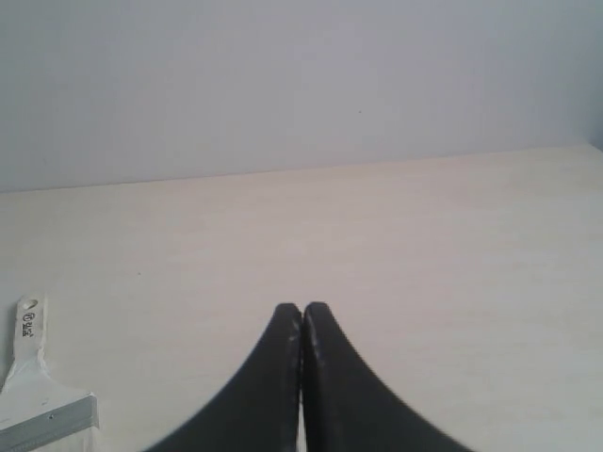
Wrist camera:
The camera is separated from the paint brush at pixel (33, 386) by 35.6 cm.
The estimated distance from the surface at (190, 315) to the surface at (198, 358) is 5.3 cm.
The surface at (387, 224) sits 53.4 cm from the camera.
The distance from the camera to the surface at (190, 315) comes out to 42.1 cm.
As for the surface at (141, 71) and the surface at (198, 358), the farther away is the surface at (141, 71).
The depth at the surface at (129, 161) is 66.9 cm.
The surface at (474, 59) lies at roughly 61.0 cm from the camera.
